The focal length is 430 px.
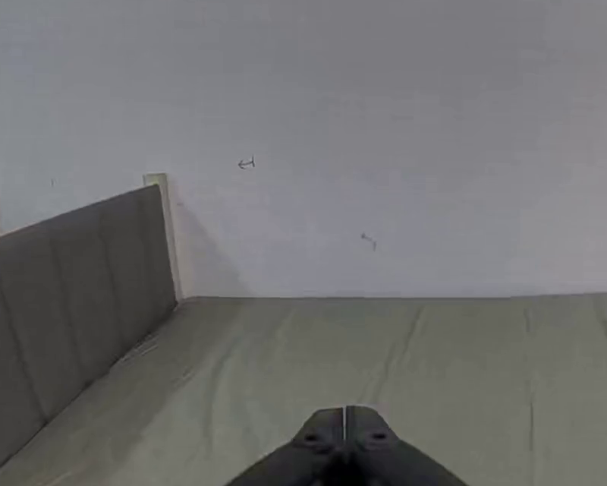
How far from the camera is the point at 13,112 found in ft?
4.161

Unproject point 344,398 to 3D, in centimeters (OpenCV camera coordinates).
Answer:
(7.1, 28.5, 75.6)

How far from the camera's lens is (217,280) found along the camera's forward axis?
4.240ft

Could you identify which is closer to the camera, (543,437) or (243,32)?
(543,437)

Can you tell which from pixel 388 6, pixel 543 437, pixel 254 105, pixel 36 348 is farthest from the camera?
pixel 254 105

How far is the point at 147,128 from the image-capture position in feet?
3.942

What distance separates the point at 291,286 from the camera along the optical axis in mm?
1254

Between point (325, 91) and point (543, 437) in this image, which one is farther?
point (325, 91)

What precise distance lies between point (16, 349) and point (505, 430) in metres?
0.846

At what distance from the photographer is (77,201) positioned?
131.0cm

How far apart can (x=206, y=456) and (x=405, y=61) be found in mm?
994

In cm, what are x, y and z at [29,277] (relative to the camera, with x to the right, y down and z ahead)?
(-50.5, 6.5, 69.8)

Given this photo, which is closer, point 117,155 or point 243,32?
point 243,32

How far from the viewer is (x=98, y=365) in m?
0.870

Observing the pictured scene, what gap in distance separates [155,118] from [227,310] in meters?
0.592

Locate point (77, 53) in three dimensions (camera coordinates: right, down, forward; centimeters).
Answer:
(-73.0, -59.1, 117.5)

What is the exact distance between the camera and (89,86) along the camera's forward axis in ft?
3.926

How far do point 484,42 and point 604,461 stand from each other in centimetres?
98.4

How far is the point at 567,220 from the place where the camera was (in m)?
1.054

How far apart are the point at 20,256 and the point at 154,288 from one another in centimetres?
47.9

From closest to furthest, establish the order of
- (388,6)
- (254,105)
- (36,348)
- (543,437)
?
(543,437)
(36,348)
(388,6)
(254,105)

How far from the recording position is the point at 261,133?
114.9 cm

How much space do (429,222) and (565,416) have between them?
0.643 meters
